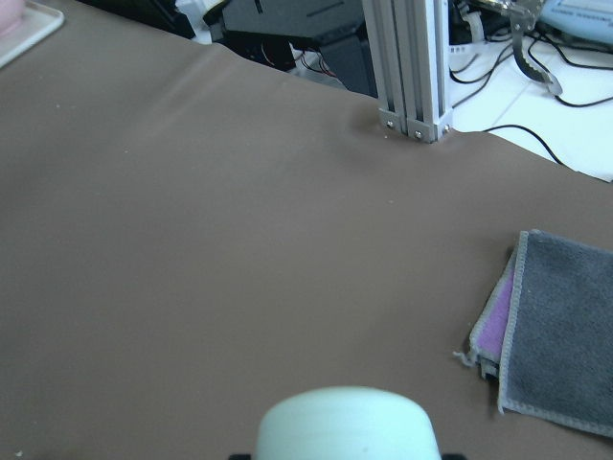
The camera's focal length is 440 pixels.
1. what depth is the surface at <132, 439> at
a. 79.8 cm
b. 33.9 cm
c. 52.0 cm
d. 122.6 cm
b
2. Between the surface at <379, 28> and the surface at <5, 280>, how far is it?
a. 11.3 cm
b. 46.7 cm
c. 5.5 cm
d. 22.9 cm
b
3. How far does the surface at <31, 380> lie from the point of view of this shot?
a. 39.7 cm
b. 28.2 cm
a
